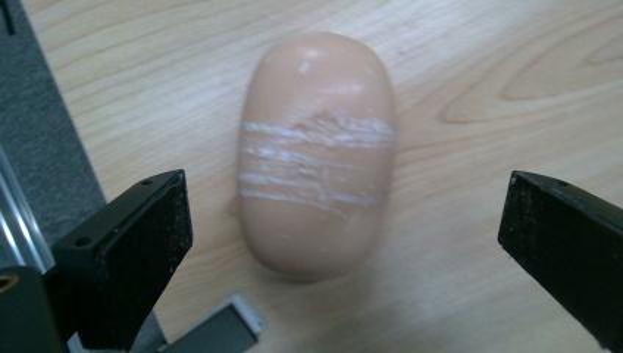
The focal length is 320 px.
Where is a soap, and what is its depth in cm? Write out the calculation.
Location: (316, 155)
Edges: (298, 278), (332, 35)
Size in pixels = √((332 - 298)² + (278 - 35)²) = 245 px
True size ≈ 8.8 cm
Distance = focal length × true size / size in pixels = 320 × 8.8 / 245 = 11.5 cm
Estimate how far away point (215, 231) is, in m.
0.136
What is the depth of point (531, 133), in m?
0.133
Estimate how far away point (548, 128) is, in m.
0.133
